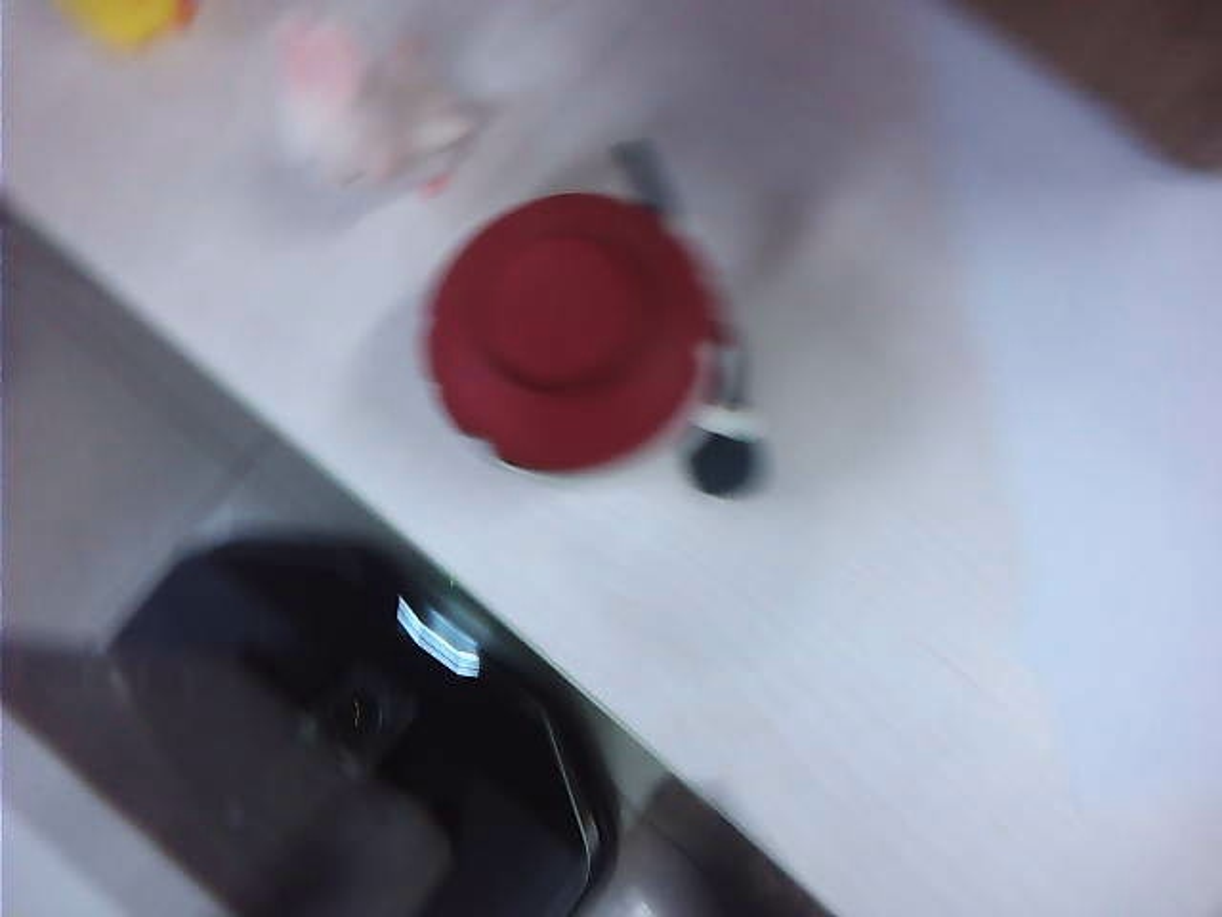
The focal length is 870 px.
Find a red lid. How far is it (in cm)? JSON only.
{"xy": [575, 310], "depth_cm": 17.9}
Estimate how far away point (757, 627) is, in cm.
23.6
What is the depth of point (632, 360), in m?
0.179
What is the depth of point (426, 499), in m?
0.248
